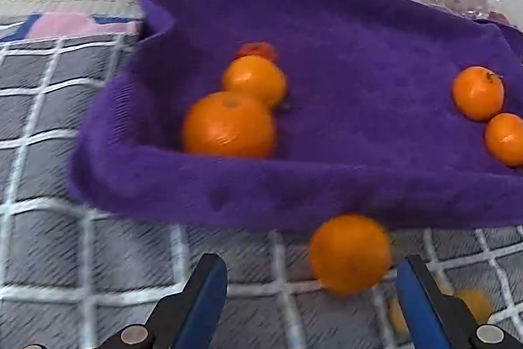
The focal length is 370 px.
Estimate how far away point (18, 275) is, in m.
0.108
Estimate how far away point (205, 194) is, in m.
0.138
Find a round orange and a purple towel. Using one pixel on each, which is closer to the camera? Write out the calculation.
Round orange: at (226, 122), depth ≈ 15.1 cm
Purple towel: at (373, 136), depth ≈ 22.1 cm
Depths: 15.1 < 22.1
Closer to the camera: round orange
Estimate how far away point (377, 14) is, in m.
0.308
